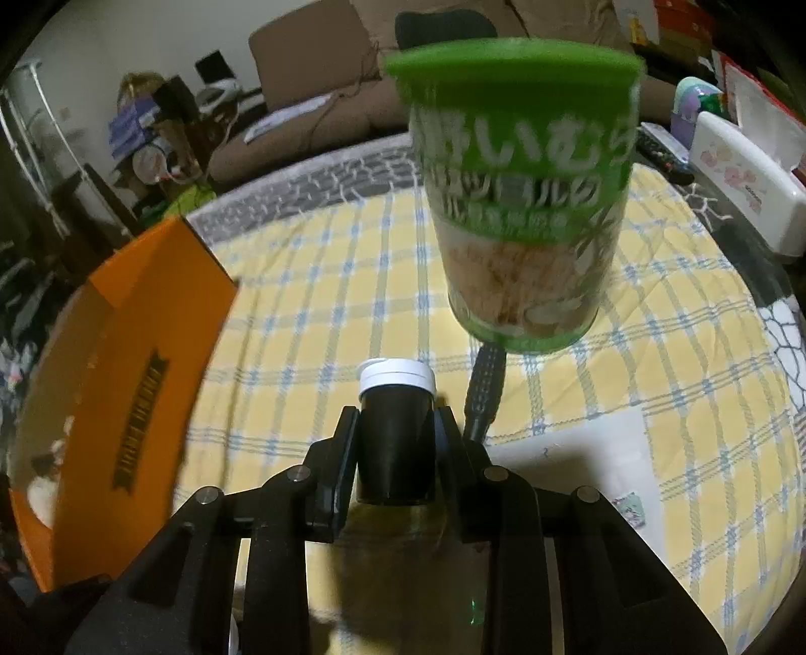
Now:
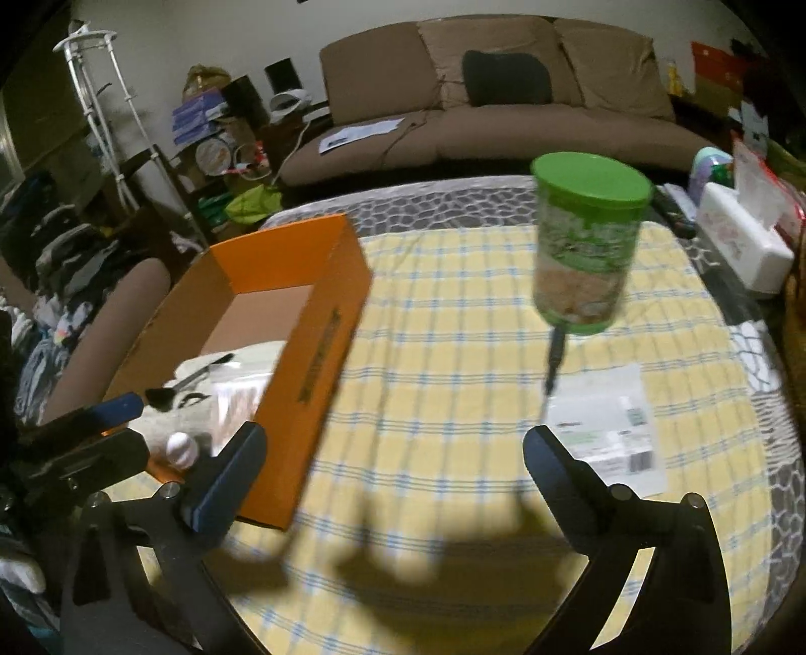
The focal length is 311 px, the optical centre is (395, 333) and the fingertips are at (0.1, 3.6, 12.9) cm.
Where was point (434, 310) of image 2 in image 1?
[299, 330]
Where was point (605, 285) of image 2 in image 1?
[570, 267]
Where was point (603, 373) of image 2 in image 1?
[573, 430]
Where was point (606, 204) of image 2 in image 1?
[542, 71]
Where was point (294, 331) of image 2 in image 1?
[79, 405]
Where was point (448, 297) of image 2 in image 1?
[321, 307]
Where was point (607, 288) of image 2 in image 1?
[575, 273]
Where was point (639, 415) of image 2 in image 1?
[635, 511]
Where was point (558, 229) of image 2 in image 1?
[441, 160]
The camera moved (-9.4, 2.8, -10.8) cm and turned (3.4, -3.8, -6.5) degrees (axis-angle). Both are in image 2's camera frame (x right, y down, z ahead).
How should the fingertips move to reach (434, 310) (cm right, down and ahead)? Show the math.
Same point in image 1: (299, 330)
Lens distortion: small
Without the rotation = (299, 330) rotated by (-3.4, 3.8, 6.5) degrees = (321, 339)
Disparity in x = 321 - 434 = -113 px
Pixels from centre = 321 - 395 = -74 px
Depth = (focal length * move right - pixels from centre * move ahead) / disparity = (311 * (-9.4) - (-74) * (-10.8)) / (-113) = (-2923.4 - 799.2) / (-113) = -3722.6 / (-113) = 32.9 cm
Right of the camera = (x - centre x) * depth / focal length = (434 - 395) * 32.9 / 311 = 4.1 cm
Down from the camera = (y - centre y) * depth / focal length = (310 - 333) * 32.9 / 311 = -2.4 cm
From the fingertips = (right, down, depth) - fingertips = (4.1, -2.4, 32.9) - (0.1, 3.6, 12.9) = (4.0, -6.0, 20.0) cm
Between the fingers? no
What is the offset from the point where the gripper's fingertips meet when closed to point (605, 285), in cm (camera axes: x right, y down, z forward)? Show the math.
Same point in image 1: (570, 267)
Lens distortion: too large to triangulate
Depth by eye ~ 20.9 cm
Right of the camera ~ 17.1 cm
Down from the camera ~ -3.9 cm
From the fingertips = (right, down, depth) - fingertips = (17.1, -3.9, 20.9) - (0.1, 3.6, 12.9) = (17.0, -7.5, 8.0) cm
Between the fingers? no
